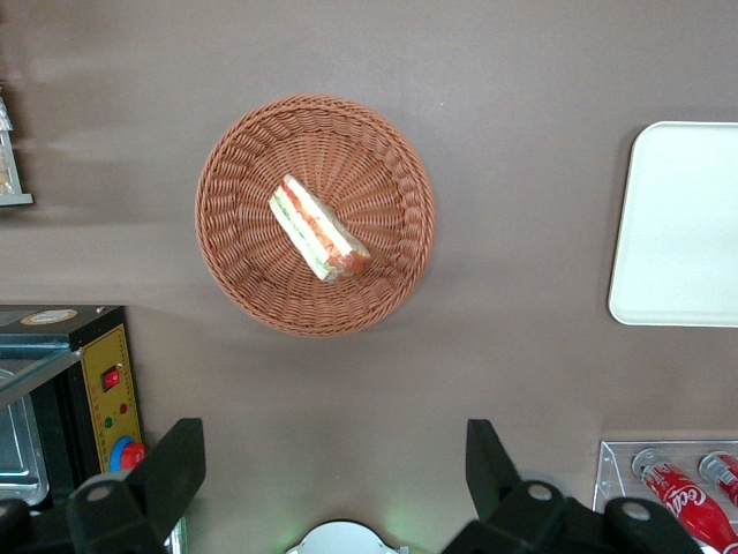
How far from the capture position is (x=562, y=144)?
56.6 centimetres

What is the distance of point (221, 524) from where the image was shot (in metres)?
0.72

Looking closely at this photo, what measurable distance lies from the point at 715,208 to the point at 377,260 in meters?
0.44

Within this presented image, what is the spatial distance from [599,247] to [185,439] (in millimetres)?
594

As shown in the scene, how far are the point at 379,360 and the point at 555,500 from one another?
54.8 cm

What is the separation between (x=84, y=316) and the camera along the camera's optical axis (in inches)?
22.49

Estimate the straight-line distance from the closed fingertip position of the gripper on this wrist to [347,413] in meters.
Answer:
0.52

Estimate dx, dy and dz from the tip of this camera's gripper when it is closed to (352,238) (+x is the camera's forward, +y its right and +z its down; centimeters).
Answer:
(36.1, -1.1, -10.5)

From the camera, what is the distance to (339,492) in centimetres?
70.1

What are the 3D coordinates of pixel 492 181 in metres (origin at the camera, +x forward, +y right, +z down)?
(0.579, 0.157, -0.131)

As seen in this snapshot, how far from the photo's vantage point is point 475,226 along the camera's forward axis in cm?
59.4

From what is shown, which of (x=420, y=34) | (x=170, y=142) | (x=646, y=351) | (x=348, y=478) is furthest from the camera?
(x=348, y=478)

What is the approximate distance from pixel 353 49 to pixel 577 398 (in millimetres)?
569

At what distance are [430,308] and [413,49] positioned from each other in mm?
332

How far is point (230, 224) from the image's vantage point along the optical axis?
0.58 metres

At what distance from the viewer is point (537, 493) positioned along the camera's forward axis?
10.3 centimetres

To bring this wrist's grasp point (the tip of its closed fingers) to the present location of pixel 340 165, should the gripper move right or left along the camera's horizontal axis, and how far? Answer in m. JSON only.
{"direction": "left", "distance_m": 0.027}

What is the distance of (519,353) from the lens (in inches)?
25.10

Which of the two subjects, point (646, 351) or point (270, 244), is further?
point (646, 351)

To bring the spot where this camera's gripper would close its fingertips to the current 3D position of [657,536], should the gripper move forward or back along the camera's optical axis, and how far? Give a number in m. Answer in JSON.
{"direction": "back", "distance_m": 0.075}

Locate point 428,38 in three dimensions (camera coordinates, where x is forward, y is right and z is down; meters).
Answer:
(0.538, 0.068, -0.295)

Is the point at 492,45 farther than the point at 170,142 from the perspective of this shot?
No

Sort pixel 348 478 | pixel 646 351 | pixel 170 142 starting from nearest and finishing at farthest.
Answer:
pixel 170 142 → pixel 646 351 → pixel 348 478

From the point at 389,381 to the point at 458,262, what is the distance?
19.9cm

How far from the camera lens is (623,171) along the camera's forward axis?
1.874ft

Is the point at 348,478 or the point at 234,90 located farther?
the point at 348,478

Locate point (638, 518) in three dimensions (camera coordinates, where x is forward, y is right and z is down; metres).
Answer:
(0.093, 0.056, 0.049)
